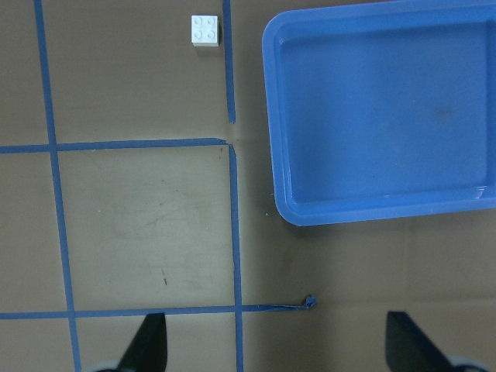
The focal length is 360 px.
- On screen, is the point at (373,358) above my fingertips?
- No.
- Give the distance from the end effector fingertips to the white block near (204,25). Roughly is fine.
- About 39 cm.
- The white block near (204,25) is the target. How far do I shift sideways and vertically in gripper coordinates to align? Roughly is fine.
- Left by 7 cm / up by 22 cm.
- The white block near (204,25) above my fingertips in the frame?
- Yes.
